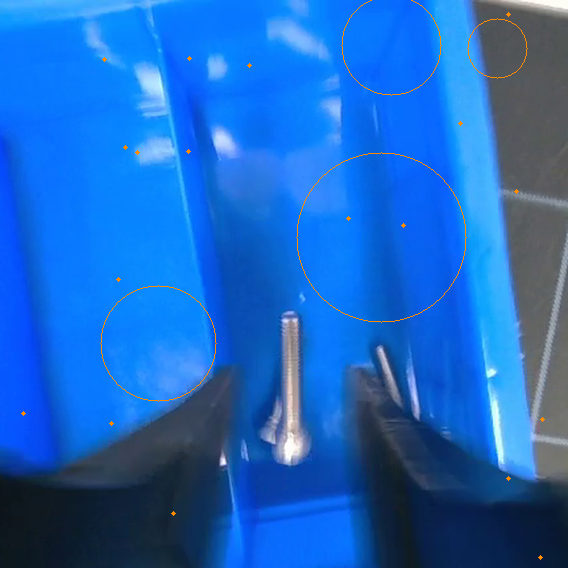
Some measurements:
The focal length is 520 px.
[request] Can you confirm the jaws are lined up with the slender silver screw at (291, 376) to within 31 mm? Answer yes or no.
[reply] No
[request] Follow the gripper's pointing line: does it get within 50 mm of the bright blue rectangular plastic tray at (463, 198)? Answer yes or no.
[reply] No
